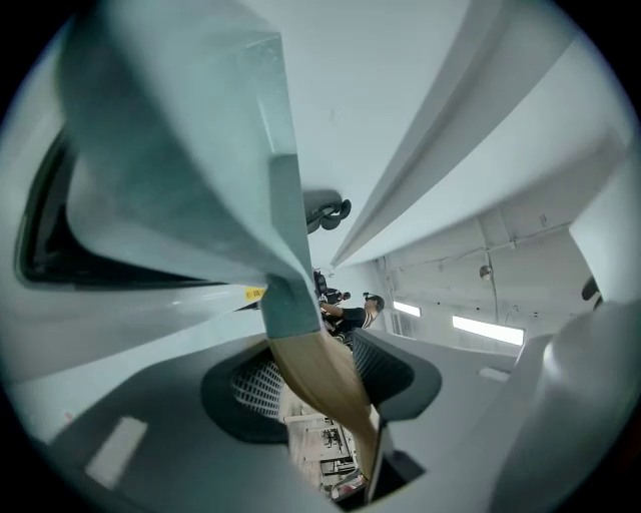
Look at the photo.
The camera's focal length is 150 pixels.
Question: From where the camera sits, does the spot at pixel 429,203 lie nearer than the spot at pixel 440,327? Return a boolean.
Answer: true

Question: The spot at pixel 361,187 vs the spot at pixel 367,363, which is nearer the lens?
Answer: spot at pixel 367,363

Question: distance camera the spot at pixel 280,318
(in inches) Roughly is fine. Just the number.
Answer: 3

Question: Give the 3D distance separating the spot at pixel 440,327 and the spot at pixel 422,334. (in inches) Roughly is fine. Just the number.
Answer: 34

